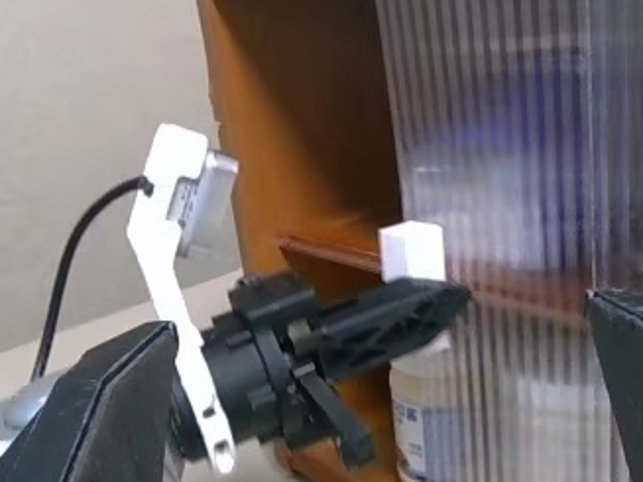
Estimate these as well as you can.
the surface at 130,435 vs the surface at 486,276 nearer: the surface at 130,435
depth of the surface at 209,172: 11.3 inches
distance camera to the surface at 270,317: 11.5 inches
3D dist the surface at 606,185 to the surface at 411,286: 3.3 inches
the surface at 411,286 camera range: 12.1 inches
